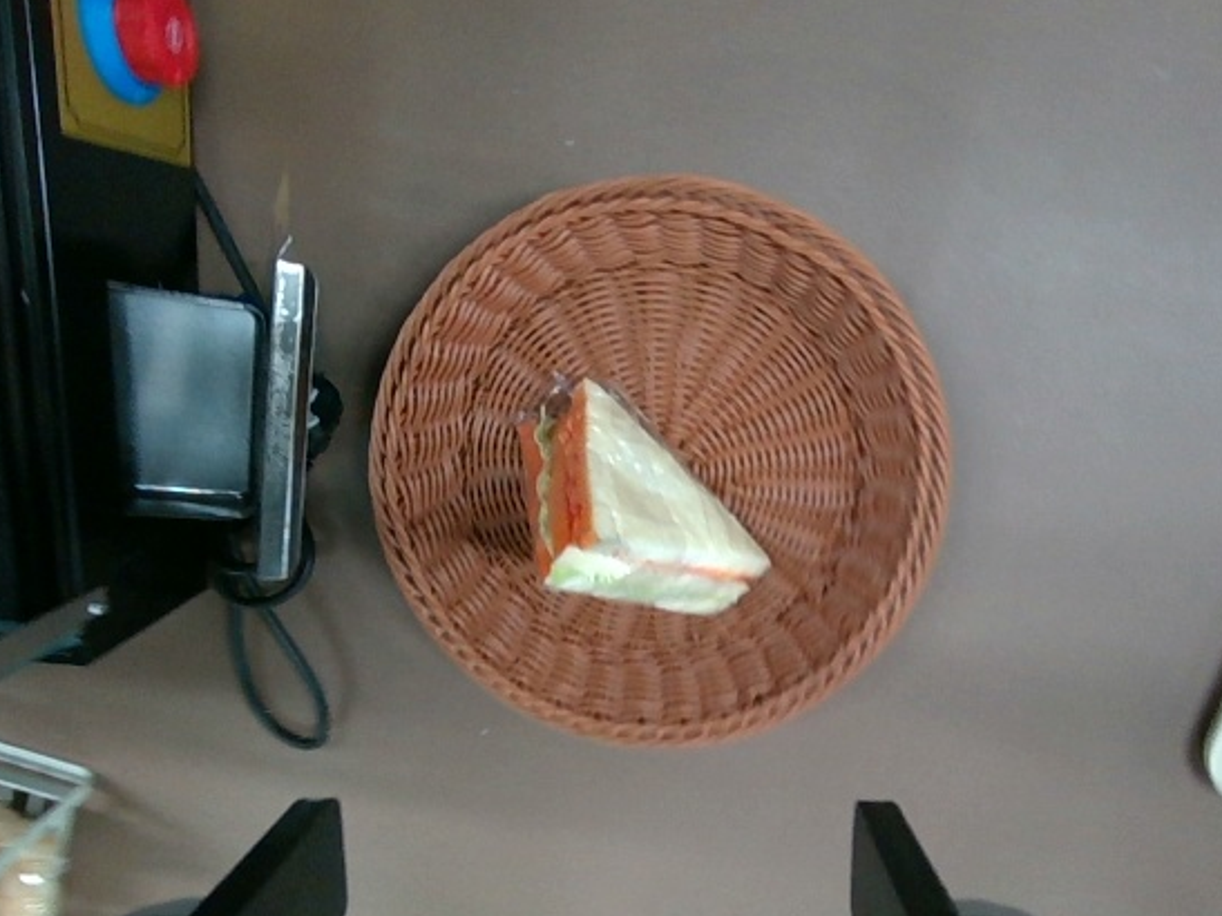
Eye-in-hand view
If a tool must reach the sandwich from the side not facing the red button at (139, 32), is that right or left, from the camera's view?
right
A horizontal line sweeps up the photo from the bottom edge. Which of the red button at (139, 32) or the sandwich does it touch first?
the sandwich
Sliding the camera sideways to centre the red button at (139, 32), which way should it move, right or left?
left
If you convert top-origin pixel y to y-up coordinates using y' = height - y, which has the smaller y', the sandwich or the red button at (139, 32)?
the sandwich
